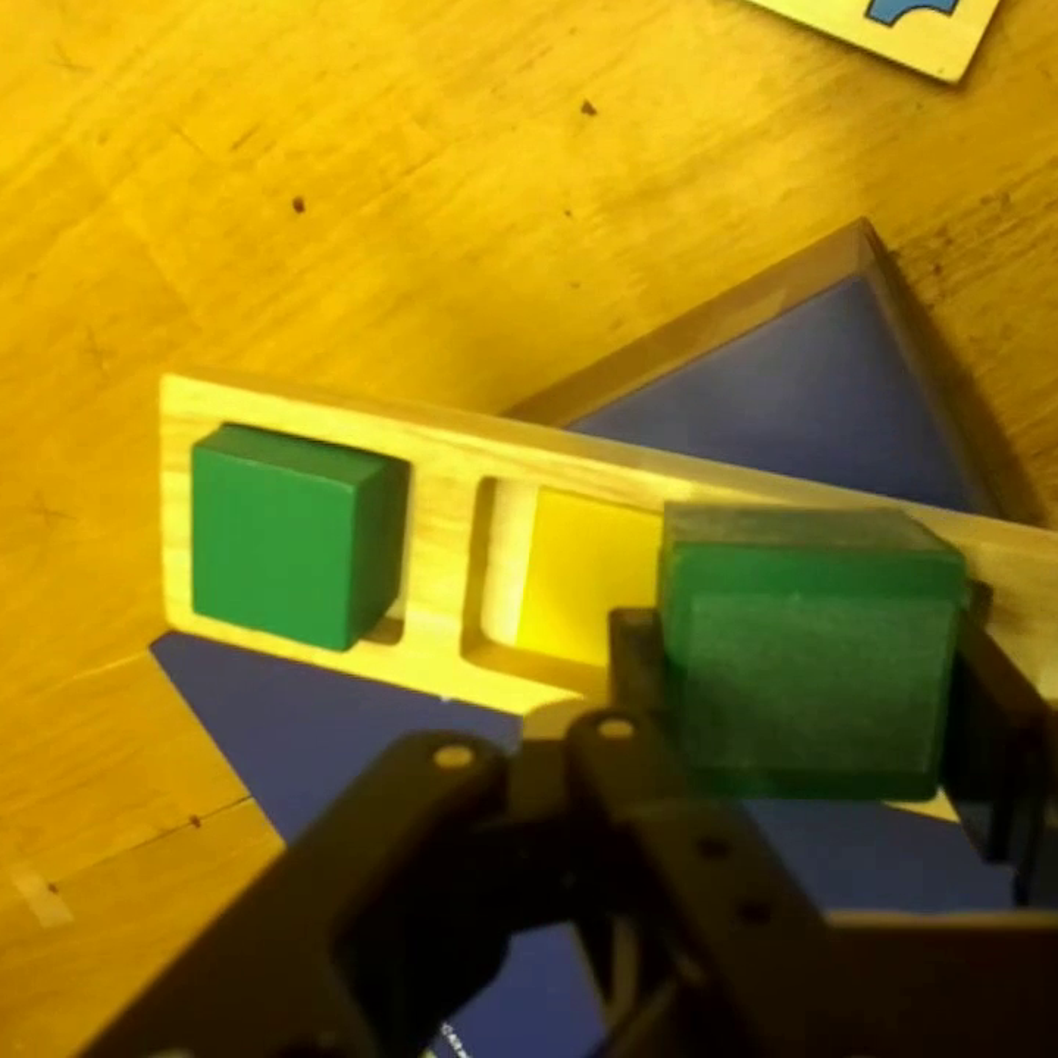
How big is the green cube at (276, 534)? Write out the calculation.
Actual size ~ 3.7 cm
Opposite edges: (193, 517), (401, 561)
Apparent size = sqrt((401 - 193)**2 + (561 - 517)**2) = 213 px
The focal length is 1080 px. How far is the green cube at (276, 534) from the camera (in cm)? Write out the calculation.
Distance from the camera = focal length * actual size / apparent size = 1080 * 3.7 / 213 = 18.8 cm
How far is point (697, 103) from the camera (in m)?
0.29
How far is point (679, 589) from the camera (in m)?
0.15
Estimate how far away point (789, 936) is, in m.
0.08
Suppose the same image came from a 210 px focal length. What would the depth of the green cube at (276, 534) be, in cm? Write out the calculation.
Distance from the camera = focal length * actual size / apparent size = 210 * 3.7 / 213 = 3.6 cm
